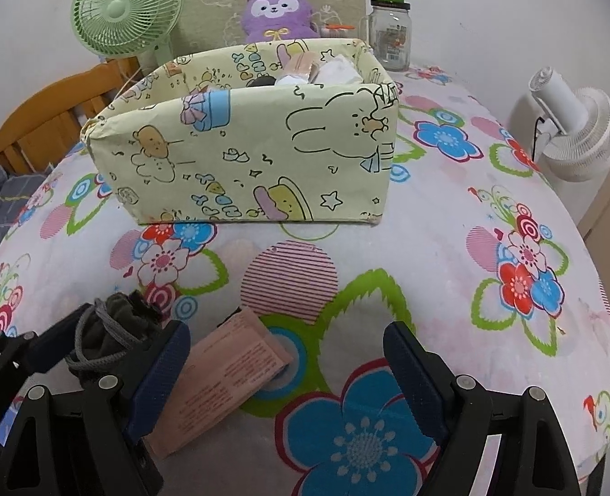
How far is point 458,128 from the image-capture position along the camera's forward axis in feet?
0.909

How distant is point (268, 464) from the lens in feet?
0.332

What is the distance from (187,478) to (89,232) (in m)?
0.227

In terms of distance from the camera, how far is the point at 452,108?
1.037ft

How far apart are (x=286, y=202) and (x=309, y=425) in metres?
0.128

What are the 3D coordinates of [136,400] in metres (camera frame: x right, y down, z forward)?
(-0.047, 0.043, 0.060)

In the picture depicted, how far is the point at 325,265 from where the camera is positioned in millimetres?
170

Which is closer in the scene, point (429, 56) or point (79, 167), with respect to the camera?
point (79, 167)

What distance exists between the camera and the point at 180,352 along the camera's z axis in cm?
9.8

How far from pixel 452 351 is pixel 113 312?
178 millimetres

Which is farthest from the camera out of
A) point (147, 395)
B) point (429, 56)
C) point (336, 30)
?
point (429, 56)

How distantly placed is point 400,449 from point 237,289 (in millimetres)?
128

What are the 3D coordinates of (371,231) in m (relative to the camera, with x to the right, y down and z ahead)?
(0.045, -0.011, 0.184)

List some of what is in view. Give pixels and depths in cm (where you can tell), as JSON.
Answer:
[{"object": "flat pink packet", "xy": [225, 374], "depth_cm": 12.4}, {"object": "white fan", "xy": [578, 134]}, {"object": "pouch", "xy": [116, 333], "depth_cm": 10.5}]

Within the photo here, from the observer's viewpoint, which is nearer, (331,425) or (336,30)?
(331,425)

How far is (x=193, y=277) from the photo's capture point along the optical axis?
0.556ft

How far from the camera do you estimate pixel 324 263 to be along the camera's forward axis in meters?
0.171

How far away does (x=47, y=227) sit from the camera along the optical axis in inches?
8.68
